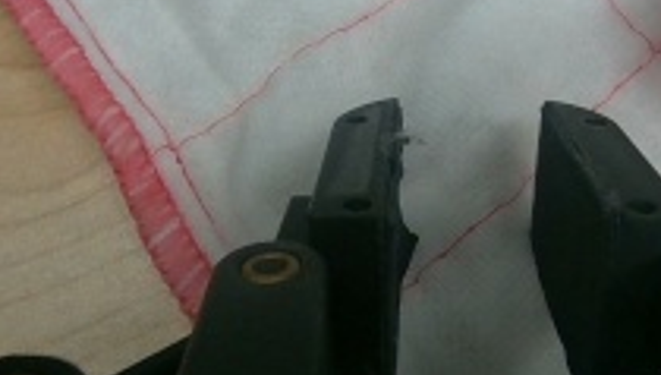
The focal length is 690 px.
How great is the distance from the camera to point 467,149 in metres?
0.102

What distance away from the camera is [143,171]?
121mm

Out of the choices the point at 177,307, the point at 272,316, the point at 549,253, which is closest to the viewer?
the point at 272,316

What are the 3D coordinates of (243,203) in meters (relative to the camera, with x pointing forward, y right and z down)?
(0.117, -0.014, 0.002)

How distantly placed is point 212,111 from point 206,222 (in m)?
0.021

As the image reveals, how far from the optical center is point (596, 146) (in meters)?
0.081

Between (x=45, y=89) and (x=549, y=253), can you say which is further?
(x=45, y=89)

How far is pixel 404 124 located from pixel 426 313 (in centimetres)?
3.1

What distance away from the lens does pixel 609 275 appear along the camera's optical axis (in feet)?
0.225

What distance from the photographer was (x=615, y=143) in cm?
8.1

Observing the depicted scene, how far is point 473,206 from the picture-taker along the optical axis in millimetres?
99

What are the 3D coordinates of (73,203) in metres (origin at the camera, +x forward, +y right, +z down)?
(0.120, -0.043, 0.002)

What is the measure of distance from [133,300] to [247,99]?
0.127 ft

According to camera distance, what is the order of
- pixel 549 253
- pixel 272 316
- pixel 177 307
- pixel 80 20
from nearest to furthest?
pixel 272 316 < pixel 549 253 < pixel 177 307 < pixel 80 20

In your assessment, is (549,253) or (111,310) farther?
(111,310)

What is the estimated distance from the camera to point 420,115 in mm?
109

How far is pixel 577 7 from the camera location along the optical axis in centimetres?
12.2

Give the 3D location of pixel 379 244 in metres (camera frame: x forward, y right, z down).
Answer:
(0.075, 0.005, 0.006)

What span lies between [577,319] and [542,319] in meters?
0.013

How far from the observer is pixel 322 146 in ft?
0.381

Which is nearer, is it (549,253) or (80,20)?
(549,253)

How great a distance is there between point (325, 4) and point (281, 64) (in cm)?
1.5

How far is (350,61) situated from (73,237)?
0.183ft
